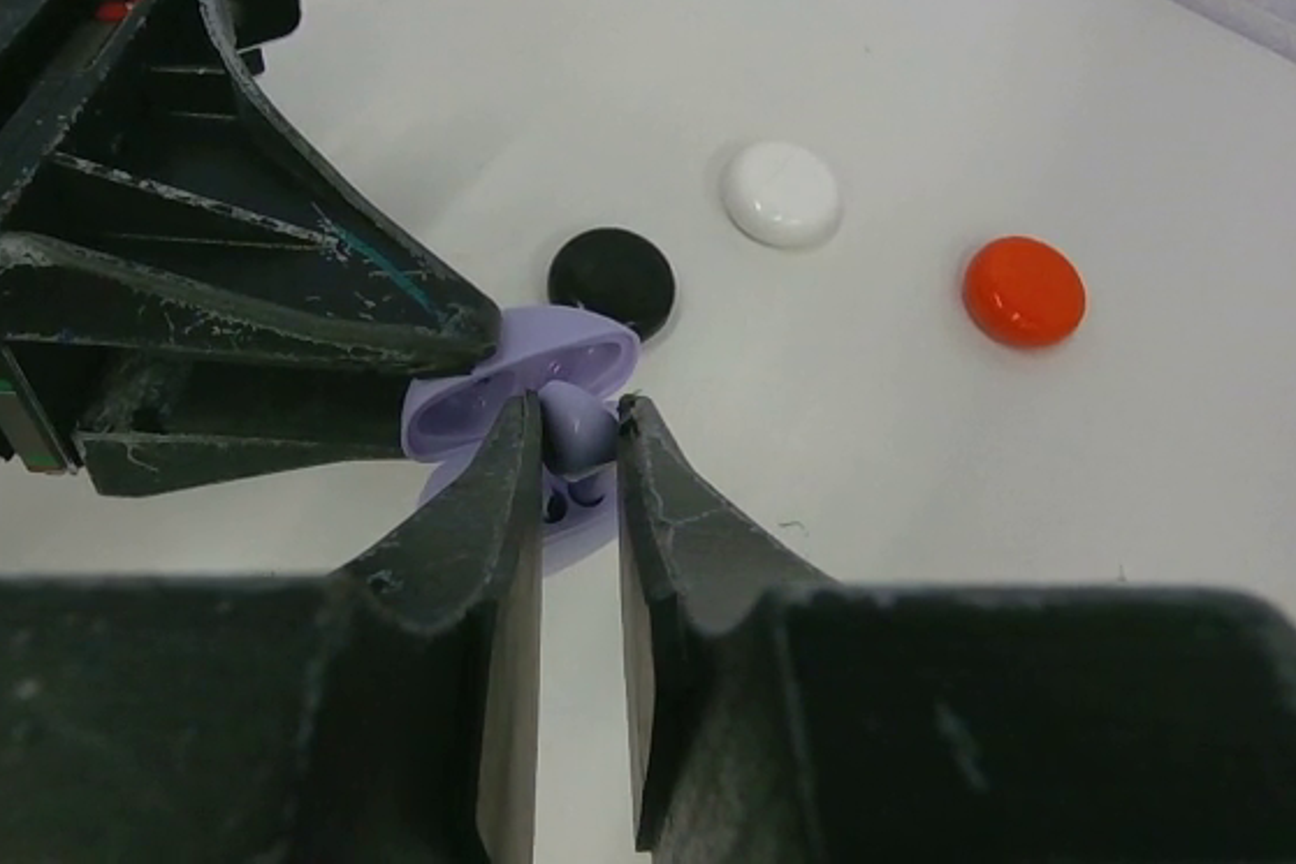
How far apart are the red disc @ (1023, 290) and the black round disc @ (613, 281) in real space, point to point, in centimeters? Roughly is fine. 17 centimeters
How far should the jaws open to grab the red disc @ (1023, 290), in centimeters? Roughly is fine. 5 centimeters
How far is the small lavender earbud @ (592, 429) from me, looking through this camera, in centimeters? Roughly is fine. 14 centimeters
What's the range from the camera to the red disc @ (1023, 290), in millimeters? 365 millimeters
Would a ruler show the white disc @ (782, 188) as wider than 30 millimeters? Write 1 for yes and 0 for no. 1
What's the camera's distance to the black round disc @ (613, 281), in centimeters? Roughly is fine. 34 centimeters
